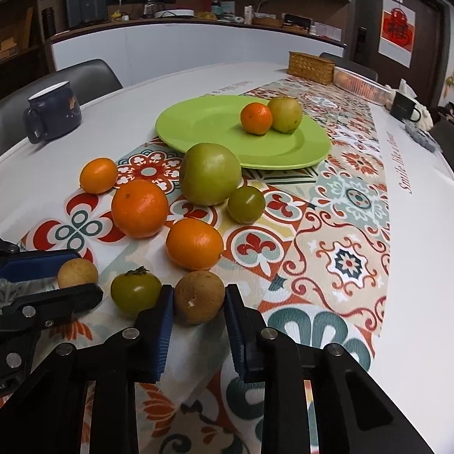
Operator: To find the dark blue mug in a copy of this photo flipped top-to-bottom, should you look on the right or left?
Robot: left
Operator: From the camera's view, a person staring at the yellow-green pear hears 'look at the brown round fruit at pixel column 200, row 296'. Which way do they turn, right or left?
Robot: left
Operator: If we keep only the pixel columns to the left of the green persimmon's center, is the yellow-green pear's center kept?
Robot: no
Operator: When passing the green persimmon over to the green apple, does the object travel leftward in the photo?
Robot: no
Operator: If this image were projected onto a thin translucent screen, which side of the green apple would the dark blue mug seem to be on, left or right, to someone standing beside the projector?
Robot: left
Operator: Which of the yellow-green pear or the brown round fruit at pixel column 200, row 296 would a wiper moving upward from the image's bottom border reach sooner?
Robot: the brown round fruit
